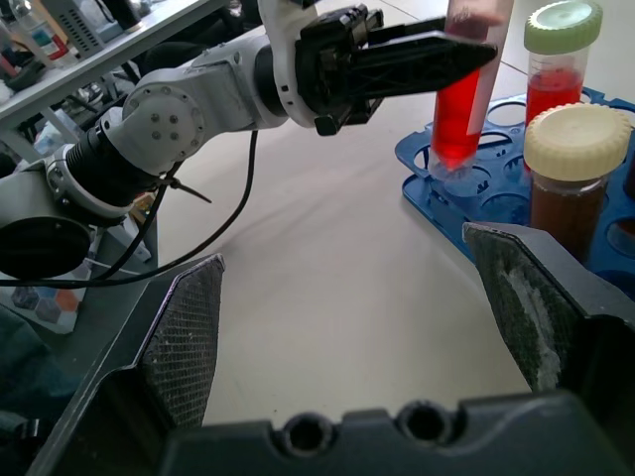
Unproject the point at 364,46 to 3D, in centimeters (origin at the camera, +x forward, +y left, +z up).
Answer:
(22.6, -3.0, 11.2)

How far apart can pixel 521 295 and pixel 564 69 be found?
0.604 ft

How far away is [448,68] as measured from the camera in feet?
0.629

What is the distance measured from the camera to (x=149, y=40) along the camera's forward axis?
111.8 centimetres

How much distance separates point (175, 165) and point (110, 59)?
3.509 ft

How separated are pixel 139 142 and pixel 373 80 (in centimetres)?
15.9

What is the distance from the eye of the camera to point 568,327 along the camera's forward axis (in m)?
0.062

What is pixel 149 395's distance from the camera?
0.061 meters

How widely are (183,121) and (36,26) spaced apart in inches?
50.54

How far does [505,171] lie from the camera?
25.4 cm

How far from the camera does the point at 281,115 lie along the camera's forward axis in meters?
0.259

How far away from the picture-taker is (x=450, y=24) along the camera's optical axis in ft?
0.627

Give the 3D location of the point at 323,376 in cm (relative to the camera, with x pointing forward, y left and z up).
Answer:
(23.5, -0.7, -8.3)

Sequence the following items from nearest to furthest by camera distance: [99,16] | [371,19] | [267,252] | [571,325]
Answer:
[571,325], [371,19], [267,252], [99,16]

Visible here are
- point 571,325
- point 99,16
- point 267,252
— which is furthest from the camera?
point 99,16

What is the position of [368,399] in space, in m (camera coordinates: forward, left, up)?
(0.219, -0.032, -0.090)

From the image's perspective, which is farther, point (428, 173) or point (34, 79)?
point (34, 79)

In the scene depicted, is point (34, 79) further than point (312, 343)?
Yes

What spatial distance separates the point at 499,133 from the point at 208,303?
10.21 inches

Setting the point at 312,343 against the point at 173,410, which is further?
the point at 312,343

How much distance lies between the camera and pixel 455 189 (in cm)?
26.0

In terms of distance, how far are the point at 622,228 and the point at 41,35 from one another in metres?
1.511

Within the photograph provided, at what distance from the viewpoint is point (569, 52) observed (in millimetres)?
196
